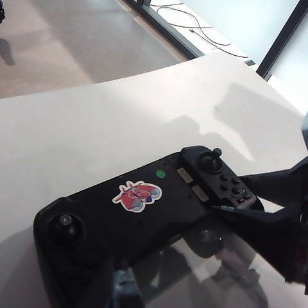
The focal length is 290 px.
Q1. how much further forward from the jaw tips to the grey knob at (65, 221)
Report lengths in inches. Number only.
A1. 4.7

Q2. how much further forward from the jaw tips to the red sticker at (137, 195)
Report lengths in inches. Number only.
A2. 6.8

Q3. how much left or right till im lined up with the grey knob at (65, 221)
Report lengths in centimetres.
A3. 5.8 to the left

